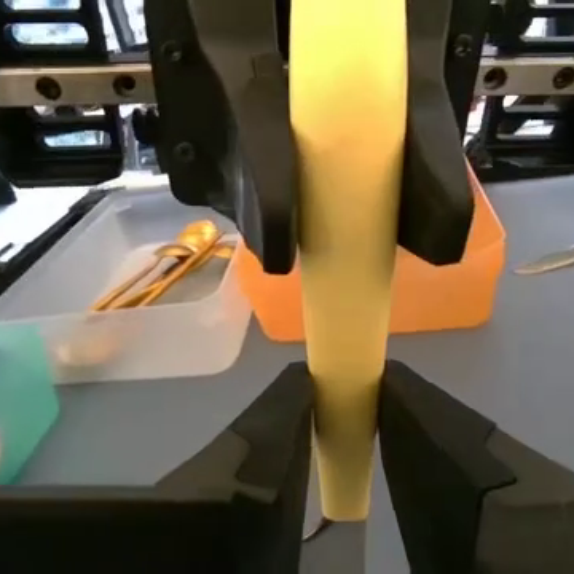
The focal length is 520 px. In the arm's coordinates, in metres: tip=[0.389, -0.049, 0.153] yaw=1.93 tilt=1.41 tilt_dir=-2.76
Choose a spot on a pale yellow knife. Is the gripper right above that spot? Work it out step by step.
Pale yellow knife: pixel (340, 239)
Going straight down, the gripper lands at: (341, 382)
Error right in the picture ≈ 0.003 m
Error up in the picture ≈ -0.014 m (as if seen from straight overhead; perspective puts the point's pixel above the landing spot)
Picture right, in the arm's axes = (cos(yaw), sin(yaw)) = (cos(1.93), sin(1.93)) = (-0.352, 0.936)
Picture up, in the arm's axes = (-sin(yaw), cos(yaw)) = (-0.936, -0.352)
Move = error right * picture right + error up * picture up = 0.003 * (-0.352, 0.936) + (-0.014) * (-0.936, -0.352) = (0.012, 0.008) m
Target = tip + move = (0.389, -0.049) + (0.012, 0.008) = (0.401, -0.041) m
Length of the move = sqrt(0.012^2 + 0.008^2) = 0.014 m
Lined up (within 0.02 m)? 0.014 < 0.02, so yes
